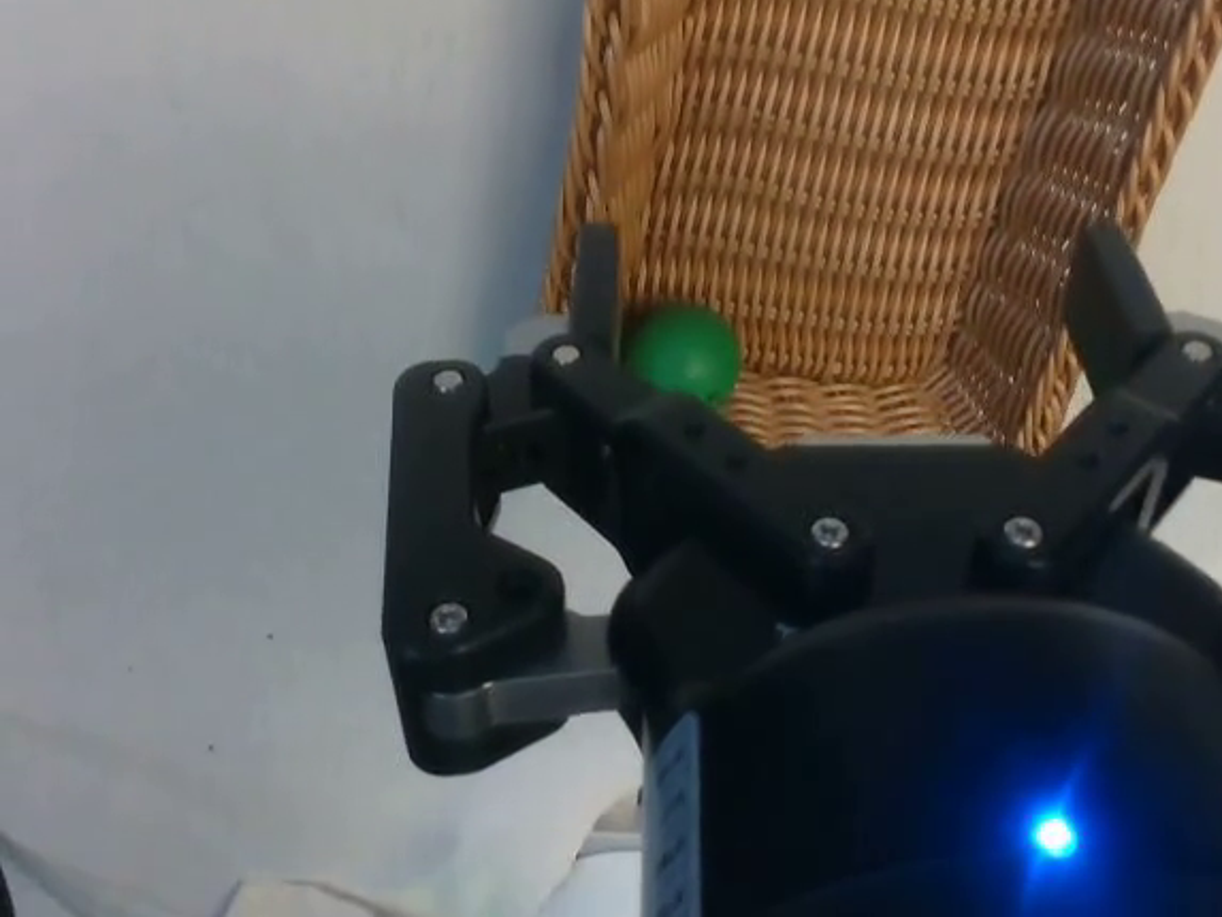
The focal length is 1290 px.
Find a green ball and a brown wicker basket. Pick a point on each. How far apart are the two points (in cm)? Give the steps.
Green ball: at (685, 346), depth ≈ 47.0 cm
Brown wicker basket: at (864, 107), depth ≈ 45.1 cm
Difference in the image plane ≈ 10.3 cm
Depth difference = 47.0 - 45.1 = 1.9 cm
Total distance = √(difference in the image plane² + depth difference²) = √(10.3² + 1.9²) = 10.5 cm
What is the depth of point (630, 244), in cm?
46.8
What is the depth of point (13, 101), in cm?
45.8
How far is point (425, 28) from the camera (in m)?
0.446
